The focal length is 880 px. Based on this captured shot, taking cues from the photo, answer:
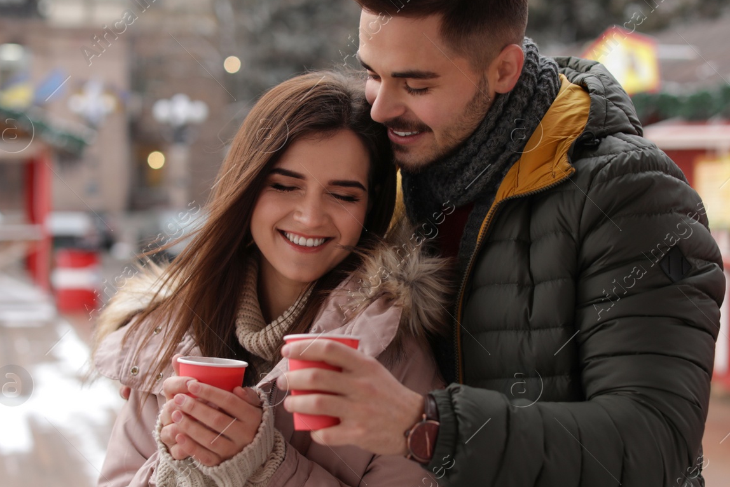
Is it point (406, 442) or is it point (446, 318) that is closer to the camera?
point (406, 442)

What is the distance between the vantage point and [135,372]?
2096 mm

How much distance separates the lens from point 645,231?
171 cm

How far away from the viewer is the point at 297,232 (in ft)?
6.76

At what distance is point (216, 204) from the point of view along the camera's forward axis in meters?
2.20

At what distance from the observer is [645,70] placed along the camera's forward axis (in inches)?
361

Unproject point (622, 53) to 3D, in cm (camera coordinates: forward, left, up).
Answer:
(950, -281, 208)

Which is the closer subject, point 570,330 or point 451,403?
point 451,403

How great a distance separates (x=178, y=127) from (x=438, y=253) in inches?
819

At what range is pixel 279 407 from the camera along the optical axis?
1.96 metres

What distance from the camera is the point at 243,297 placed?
2.24 metres

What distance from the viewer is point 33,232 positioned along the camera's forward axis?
1464 cm

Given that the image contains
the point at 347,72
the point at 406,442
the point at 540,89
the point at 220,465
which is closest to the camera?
the point at 406,442

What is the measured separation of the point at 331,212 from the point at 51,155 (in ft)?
44.7

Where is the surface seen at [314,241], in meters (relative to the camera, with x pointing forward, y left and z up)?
(2.07, 0.12, 0.00)

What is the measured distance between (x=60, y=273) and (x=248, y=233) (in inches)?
516

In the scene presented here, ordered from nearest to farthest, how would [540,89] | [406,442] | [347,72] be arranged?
[406,442] < [540,89] < [347,72]

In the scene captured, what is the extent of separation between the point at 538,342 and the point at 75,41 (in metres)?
36.3

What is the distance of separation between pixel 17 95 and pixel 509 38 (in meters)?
17.2

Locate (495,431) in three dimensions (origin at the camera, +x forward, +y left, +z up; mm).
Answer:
(1481, -223, -320)

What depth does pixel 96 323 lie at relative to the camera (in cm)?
245

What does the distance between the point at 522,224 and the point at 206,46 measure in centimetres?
2276

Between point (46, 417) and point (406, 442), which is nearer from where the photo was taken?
point (406, 442)
